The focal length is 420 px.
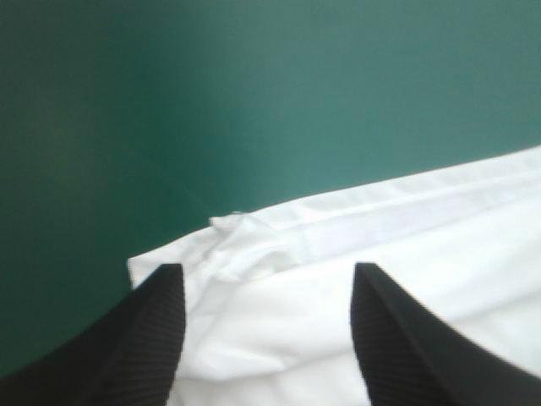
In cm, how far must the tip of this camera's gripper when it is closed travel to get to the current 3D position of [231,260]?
17.4

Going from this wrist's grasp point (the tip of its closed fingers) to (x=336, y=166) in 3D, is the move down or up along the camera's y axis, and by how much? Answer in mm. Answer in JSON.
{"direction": "up", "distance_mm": 43}

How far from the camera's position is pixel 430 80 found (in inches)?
12.26

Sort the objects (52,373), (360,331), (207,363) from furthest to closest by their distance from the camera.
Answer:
(207,363)
(360,331)
(52,373)

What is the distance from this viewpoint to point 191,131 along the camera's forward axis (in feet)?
1.017

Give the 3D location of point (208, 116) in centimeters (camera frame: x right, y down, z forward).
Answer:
(-4.4, -4.9, 31.2)

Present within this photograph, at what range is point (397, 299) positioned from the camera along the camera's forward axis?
0.309 feet

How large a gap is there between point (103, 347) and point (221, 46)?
28.2cm

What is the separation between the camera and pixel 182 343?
4.44 inches

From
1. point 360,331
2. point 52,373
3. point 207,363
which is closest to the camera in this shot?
point 52,373

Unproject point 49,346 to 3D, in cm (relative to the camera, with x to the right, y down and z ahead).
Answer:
(-14.6, 11.0, 28.3)

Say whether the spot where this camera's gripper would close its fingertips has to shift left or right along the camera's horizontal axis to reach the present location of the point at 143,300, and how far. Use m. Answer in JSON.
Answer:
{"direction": "left", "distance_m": 0.029}

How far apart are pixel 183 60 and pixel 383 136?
16.1cm

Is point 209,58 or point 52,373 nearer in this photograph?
point 52,373

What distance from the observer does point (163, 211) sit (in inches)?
11.78

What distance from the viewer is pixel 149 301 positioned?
0.303 ft

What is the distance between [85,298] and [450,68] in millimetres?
309

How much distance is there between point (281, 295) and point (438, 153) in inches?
5.92

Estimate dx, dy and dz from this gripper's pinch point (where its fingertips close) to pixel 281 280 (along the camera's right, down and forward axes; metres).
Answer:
(0.009, 0.036, 0.167)

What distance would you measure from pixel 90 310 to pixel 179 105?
158mm

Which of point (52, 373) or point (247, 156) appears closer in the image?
point (52, 373)

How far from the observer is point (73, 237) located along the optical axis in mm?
298

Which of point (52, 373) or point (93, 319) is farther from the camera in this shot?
point (93, 319)

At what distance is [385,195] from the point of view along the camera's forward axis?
0.296 m

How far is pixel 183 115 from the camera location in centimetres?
31.3

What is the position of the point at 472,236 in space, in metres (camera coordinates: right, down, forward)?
(0.141, 0.037, 0.289)

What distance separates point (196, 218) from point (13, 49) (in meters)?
0.199
